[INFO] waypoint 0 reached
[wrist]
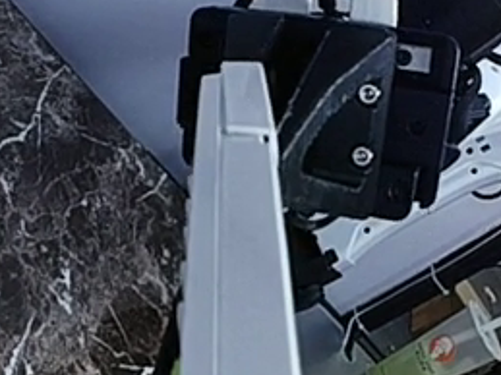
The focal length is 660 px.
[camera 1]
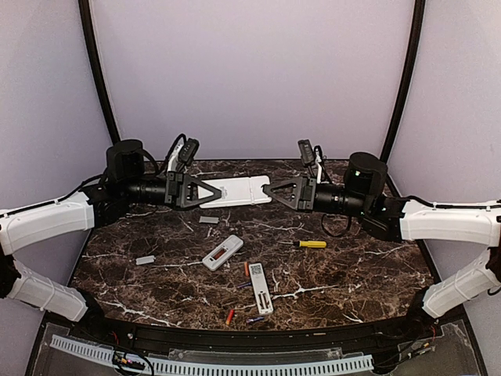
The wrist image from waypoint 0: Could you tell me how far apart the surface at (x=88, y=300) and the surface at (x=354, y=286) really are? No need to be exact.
47 centimeters
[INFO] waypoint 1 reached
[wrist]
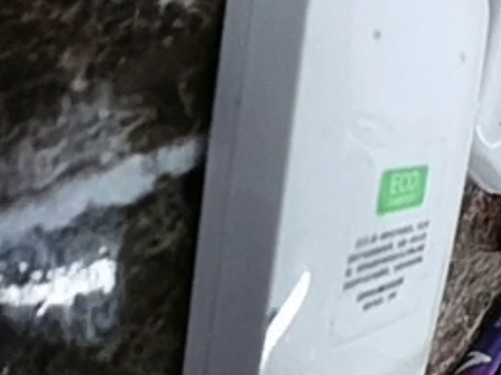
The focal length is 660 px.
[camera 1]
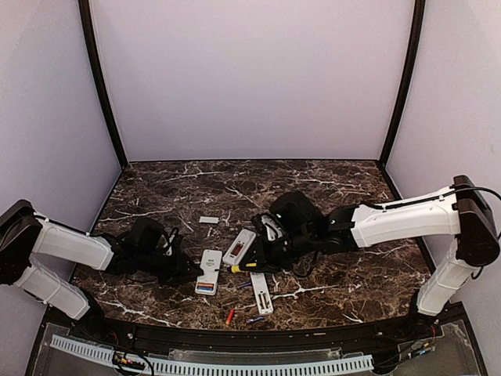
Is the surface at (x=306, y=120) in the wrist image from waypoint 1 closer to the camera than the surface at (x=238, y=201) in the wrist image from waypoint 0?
yes
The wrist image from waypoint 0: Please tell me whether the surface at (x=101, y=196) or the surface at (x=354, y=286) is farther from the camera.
the surface at (x=354, y=286)
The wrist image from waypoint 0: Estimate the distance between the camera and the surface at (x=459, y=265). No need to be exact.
85 centimeters
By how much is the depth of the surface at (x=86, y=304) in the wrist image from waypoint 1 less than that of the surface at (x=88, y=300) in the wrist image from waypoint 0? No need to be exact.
45 centimeters
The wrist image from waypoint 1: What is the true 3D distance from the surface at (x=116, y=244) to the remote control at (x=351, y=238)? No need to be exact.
3 centimeters
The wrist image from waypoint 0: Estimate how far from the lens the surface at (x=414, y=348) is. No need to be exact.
85 centimeters
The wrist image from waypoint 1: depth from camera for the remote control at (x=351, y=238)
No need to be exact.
9 centimeters
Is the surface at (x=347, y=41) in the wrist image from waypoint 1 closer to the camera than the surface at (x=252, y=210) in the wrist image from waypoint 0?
yes
